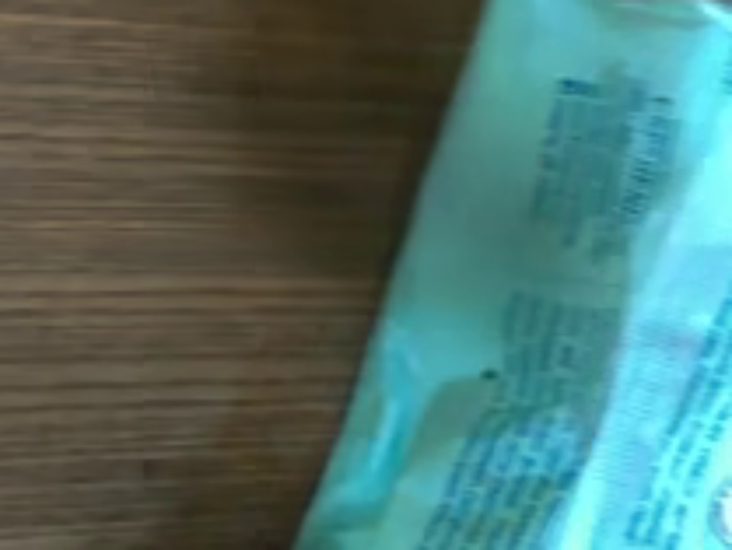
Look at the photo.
the camera and the spot at [323, 211] less than 7 cm apart? Answer yes or no.
no
Please report the distance between the lens and the packet at [635, 355].
approx. 15.9 cm
Nearer to camera: the spot at [141, 36], or the spot at [358, 331]?
the spot at [141, 36]
